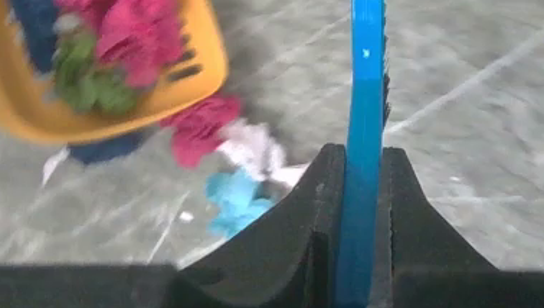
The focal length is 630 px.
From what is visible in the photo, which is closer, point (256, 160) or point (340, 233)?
point (340, 233)

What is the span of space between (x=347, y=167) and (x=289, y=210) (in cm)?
2.5

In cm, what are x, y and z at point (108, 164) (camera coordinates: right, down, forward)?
(-9.9, 0.5, 41.5)

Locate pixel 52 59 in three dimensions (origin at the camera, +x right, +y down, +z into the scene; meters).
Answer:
(-0.107, -0.048, 0.332)

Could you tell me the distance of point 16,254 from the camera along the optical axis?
0.44 metres

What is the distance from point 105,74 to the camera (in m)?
0.33

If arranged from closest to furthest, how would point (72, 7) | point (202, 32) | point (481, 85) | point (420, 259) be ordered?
point (420, 259), point (72, 7), point (202, 32), point (481, 85)

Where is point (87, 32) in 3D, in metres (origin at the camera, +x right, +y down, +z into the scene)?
(-0.089, -0.060, 0.322)

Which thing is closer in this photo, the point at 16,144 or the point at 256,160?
the point at 256,160

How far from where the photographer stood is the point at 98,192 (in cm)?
42.1

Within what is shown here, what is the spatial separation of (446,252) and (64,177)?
0.37 meters

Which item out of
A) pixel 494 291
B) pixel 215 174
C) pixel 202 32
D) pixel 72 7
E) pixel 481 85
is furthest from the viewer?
pixel 215 174

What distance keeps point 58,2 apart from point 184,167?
0.13 metres

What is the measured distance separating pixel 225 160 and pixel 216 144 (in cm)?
3.6

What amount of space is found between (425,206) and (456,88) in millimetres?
288

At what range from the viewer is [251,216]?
38.9cm

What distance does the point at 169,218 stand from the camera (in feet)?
1.38

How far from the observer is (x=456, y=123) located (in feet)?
1.24

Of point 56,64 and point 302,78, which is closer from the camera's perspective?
point 56,64

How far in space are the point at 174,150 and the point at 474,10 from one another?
193 mm

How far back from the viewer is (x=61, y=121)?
13.19 inches

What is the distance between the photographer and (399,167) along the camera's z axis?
12.4 cm

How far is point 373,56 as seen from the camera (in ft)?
0.51
